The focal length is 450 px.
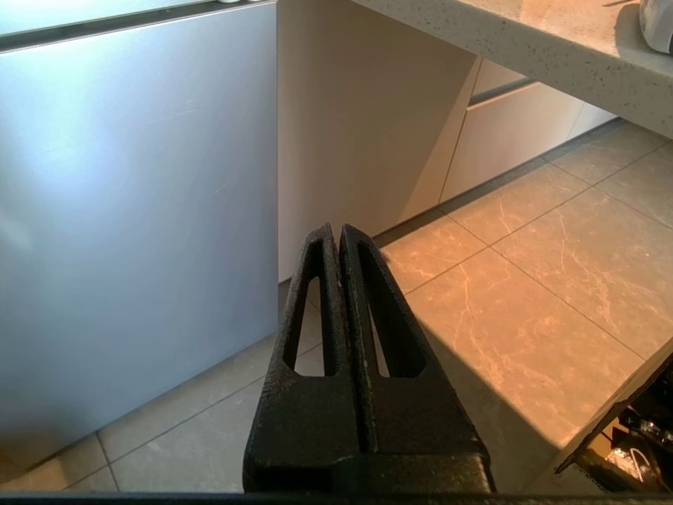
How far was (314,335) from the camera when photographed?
44.28 inches

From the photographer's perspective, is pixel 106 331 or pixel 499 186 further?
pixel 499 186

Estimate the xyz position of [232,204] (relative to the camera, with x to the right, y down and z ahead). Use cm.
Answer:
(-17.9, -8.2, 75.9)

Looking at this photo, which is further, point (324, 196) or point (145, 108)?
point (324, 196)

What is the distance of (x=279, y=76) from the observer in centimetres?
73.7

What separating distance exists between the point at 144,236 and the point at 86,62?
27.1 centimetres

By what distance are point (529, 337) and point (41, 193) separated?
1.09m

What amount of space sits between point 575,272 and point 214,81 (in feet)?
3.73

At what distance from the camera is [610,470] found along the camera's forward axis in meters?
0.93

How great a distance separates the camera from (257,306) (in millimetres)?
984

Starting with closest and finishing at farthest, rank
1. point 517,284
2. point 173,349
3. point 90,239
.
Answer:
point 90,239 < point 173,349 < point 517,284

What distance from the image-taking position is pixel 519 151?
57.89 inches

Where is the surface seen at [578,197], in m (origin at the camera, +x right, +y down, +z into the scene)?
(0.792, -0.182, 1.548)

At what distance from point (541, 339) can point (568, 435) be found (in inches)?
9.32

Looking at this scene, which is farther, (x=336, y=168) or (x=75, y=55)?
(x=336, y=168)

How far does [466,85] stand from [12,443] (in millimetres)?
1216

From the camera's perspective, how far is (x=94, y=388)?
82.3 centimetres

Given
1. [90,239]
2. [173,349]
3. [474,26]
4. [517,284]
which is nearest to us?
[474,26]

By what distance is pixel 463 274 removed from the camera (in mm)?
1295

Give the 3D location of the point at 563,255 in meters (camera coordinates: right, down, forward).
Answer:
(0.655, 0.008, 1.361)

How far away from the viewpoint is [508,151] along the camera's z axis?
142.5 centimetres

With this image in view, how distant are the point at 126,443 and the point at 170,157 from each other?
0.64 metres

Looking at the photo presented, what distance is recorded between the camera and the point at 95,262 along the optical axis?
0.66m
